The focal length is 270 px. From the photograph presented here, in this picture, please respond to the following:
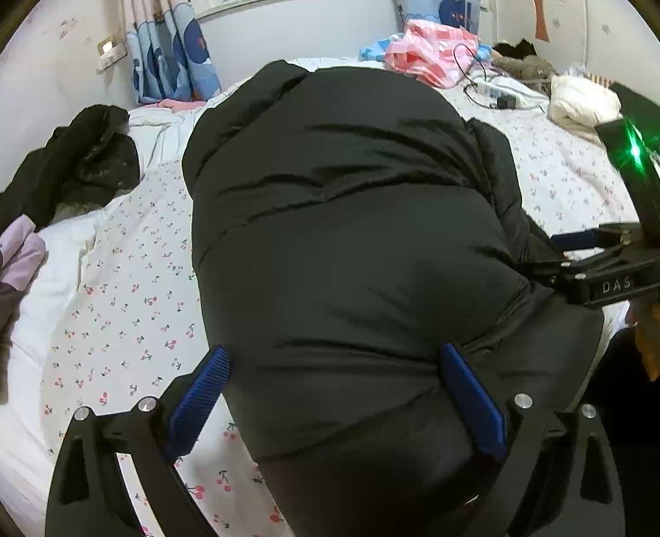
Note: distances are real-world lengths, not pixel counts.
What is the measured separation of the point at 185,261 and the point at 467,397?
334 millimetres

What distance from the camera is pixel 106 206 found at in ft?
1.61

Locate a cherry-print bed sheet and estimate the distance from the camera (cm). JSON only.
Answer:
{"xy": [128, 296], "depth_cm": 28.2}

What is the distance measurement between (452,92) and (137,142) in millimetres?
935

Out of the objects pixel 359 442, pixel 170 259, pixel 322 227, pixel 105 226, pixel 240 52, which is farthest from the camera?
pixel 240 52

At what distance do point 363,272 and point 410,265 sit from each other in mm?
22

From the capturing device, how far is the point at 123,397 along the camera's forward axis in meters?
0.19

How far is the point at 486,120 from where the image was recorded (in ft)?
1.53

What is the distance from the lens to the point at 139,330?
0.25m

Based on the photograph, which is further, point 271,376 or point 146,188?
point 146,188

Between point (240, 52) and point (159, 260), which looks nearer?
point (159, 260)

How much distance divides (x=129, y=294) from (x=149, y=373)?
13.5 cm

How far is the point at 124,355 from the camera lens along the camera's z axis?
8.81 inches

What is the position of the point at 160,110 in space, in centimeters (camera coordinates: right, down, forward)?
(-59.0, -55.4, 67.7)

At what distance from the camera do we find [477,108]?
0.53m

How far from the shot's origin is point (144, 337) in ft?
0.79

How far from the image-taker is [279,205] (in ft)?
0.42

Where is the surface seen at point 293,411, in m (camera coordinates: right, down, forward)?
(-0.014, 0.055, 0.092)

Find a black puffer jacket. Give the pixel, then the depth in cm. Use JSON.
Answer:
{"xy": [341, 227], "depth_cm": 11.8}
